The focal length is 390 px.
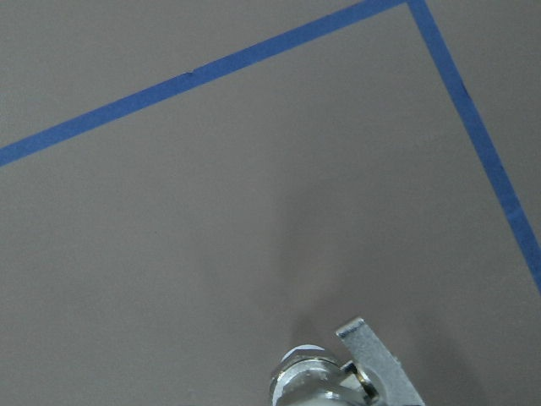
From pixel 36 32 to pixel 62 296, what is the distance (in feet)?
0.507

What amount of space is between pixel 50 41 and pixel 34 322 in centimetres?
16.2

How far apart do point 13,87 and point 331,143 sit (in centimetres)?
18.8

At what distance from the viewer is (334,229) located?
217mm

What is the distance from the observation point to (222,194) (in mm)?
220

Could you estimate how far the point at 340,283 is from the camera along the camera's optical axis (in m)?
0.215

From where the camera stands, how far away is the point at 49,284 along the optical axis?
22.0cm

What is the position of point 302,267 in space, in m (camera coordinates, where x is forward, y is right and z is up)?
(0.216, 0.017, -0.035)

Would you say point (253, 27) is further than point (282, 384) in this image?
Yes

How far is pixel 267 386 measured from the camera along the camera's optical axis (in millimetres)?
212

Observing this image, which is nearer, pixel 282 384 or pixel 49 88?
pixel 282 384

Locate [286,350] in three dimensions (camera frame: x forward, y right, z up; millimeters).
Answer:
(213, 9, -79)

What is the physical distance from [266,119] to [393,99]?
0.072 meters

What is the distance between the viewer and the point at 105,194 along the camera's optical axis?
0.222 m

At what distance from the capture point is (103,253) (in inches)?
8.67

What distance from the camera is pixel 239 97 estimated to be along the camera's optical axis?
0.733 feet

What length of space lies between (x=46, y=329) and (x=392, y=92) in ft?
0.771

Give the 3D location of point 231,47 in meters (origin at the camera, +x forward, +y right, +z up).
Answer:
(0.226, -0.023, 0.090)

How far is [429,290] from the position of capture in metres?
0.213

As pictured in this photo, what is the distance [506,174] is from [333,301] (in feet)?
0.388
